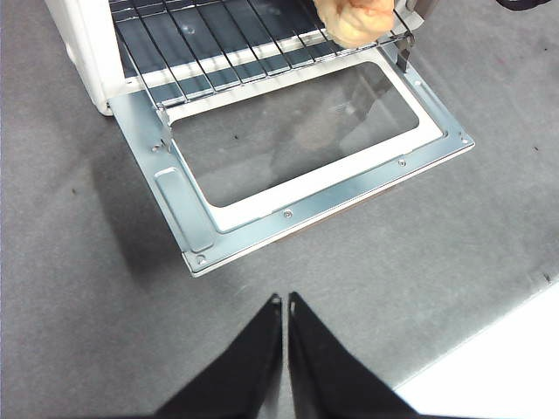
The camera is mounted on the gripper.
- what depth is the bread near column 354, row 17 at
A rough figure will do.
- 31 cm.
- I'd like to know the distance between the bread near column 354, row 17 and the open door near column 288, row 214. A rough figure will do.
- 16 cm.
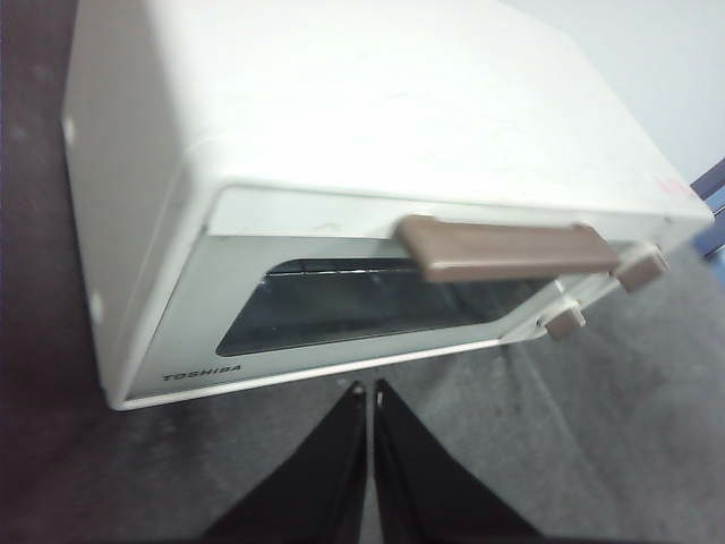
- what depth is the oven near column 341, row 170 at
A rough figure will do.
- 17 cm.
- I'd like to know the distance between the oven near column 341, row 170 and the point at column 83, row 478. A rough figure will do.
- 21 cm.
